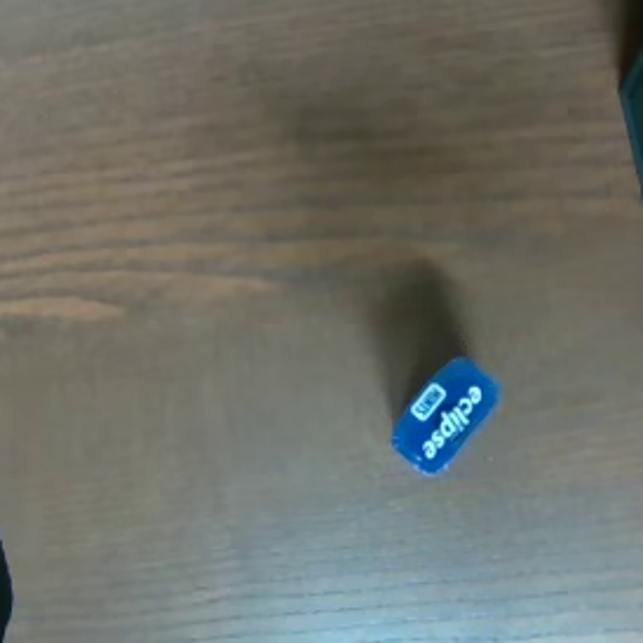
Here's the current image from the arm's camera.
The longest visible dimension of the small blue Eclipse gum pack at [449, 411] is 1.5 inches.
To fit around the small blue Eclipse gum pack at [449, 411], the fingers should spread 0.8 inches.
